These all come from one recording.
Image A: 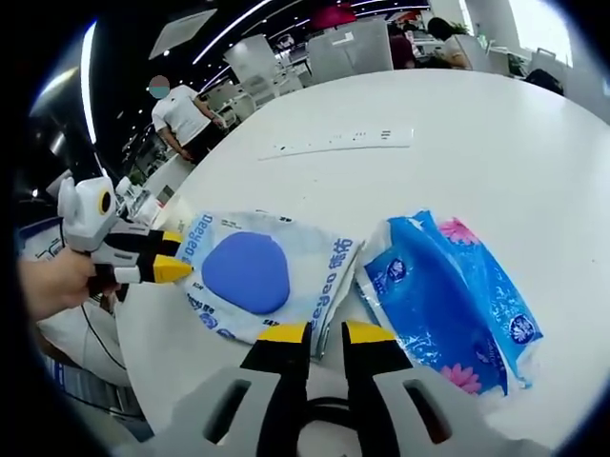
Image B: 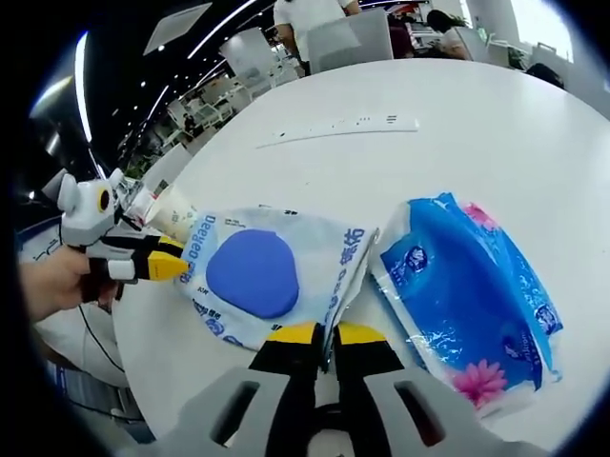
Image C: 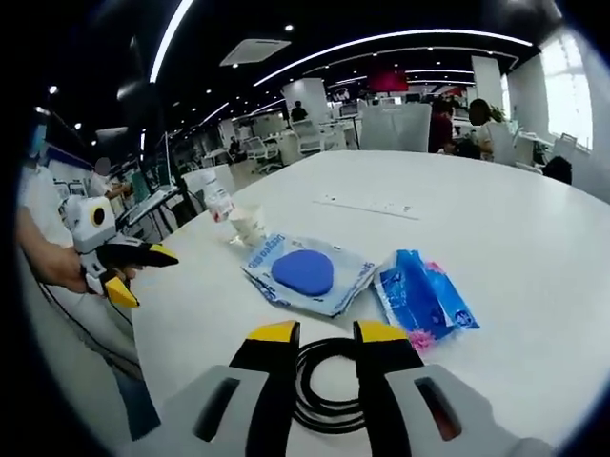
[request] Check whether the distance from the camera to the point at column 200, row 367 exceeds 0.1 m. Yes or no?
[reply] yes
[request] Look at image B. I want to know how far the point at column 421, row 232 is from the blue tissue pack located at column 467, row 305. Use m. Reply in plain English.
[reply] Taking depth into account, the point at column 421, row 232 and the blue tissue pack located at column 467, row 305 are 0.052 m apart.
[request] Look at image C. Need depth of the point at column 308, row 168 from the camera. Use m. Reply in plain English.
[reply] From where the picture was taken, the point at column 308, row 168 is about 0.897 m away.
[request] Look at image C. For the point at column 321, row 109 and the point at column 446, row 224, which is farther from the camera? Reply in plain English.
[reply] Of the point at column 321, row 109 and the point at column 446, row 224, the one sitting further away is the point at column 321, row 109.
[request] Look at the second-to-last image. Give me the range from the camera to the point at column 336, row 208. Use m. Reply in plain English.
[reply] The point at column 336, row 208 appears at a camera distance of 0.194 m.
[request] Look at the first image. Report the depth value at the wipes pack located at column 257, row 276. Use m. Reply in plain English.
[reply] The distance between the lens and the wipes pack located at column 257, row 276 is 0.186 m.
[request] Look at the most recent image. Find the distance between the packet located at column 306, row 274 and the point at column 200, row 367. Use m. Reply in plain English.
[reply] Going straight from the packet located at column 306, row 274 to the point at column 200, row 367 covers 0.220 m.
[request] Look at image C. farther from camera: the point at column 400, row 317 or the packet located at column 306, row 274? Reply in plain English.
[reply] Depth comparison of the point at column 400, row 317 and the packet located at column 306, row 274: the farther is the packet located at column 306, row 274.
